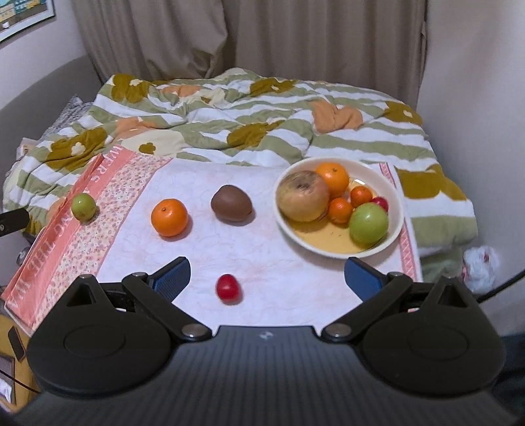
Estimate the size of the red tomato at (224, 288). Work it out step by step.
Actual size ≈ 3.0 cm
Edge pixels: (215, 288), (240, 288)
Apparent size = 240 − 215 = 25 px
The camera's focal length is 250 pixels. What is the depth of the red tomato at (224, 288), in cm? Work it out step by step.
Distance = focal length × actual size / apparent size = 250 × 3.0 / 25 = 30.0 cm
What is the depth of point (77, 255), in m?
0.332
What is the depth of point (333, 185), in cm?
36.1
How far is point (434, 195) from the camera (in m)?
0.497
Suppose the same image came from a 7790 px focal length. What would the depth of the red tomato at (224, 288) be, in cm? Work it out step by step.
Distance = focal length × actual size / apparent size = 7790 × 3.0 / 25 = 934.8 cm
